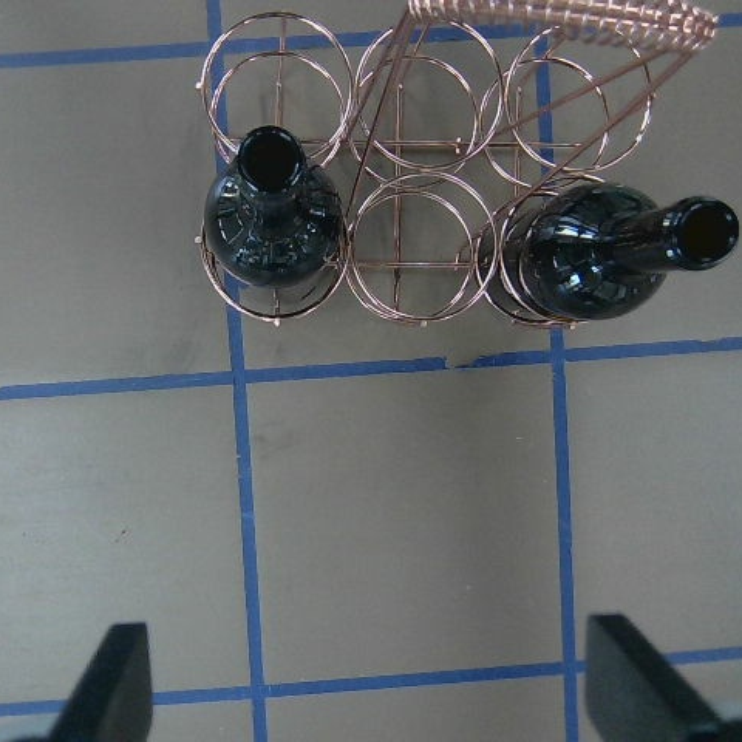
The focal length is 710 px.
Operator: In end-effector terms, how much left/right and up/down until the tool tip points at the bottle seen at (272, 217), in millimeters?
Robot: 29 millimetres left, 112 millimetres up
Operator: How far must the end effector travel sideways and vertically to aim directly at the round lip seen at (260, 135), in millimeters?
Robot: 31 millimetres left, 137 millimetres up
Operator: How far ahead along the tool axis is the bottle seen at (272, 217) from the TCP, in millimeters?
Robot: 167 millimetres
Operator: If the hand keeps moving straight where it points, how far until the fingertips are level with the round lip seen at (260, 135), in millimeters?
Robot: 123 millimetres
